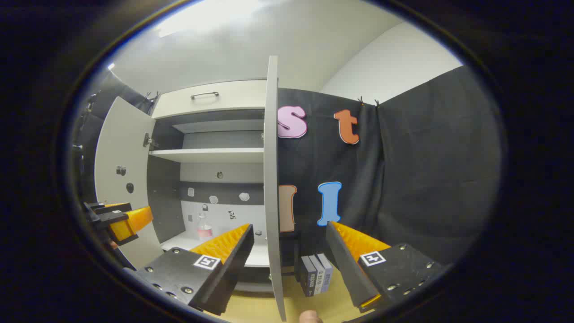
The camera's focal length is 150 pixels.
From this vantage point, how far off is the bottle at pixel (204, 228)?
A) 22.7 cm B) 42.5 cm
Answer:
B) 42.5 cm
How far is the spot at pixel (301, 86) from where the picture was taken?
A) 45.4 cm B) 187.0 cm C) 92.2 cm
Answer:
B) 187.0 cm
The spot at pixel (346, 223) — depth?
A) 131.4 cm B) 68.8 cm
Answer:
B) 68.8 cm
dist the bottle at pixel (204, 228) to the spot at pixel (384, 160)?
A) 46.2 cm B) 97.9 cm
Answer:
B) 97.9 cm
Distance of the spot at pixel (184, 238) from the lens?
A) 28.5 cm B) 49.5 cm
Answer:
B) 49.5 cm
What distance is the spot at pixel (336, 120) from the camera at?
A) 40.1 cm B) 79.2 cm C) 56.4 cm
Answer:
B) 79.2 cm
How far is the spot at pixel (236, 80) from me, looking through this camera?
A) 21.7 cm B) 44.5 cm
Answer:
B) 44.5 cm
